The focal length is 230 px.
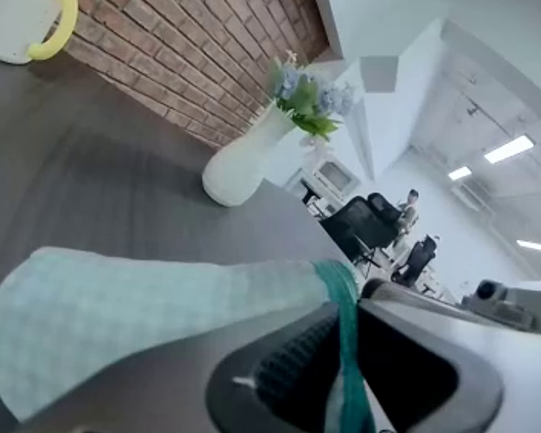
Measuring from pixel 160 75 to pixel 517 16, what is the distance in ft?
6.676

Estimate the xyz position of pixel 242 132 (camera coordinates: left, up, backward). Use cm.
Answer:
(16.6, 45.9, -126.3)

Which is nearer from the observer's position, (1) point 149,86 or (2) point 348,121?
(1) point 149,86

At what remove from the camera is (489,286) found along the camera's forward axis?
5.48 inches

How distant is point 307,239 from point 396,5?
54.36 inches

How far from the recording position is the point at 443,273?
409.1 centimetres

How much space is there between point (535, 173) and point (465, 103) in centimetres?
167.1

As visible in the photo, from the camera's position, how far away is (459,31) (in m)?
0.824

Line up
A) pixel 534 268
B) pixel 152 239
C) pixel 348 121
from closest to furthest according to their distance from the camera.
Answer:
pixel 152 239
pixel 348 121
pixel 534 268

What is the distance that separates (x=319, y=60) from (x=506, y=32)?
1223 mm

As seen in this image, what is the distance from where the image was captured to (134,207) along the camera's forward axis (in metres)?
0.286

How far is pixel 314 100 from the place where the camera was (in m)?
0.327

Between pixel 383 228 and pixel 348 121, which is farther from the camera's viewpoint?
pixel 348 121

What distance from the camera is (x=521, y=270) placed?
329.3 cm

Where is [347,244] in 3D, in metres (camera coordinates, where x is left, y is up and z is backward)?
(-0.510, -0.197, -1.515)

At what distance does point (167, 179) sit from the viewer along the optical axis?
0.386 m

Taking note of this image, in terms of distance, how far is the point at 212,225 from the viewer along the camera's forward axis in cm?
38.1

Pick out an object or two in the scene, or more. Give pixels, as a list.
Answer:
- pencil pouch [129, 320]
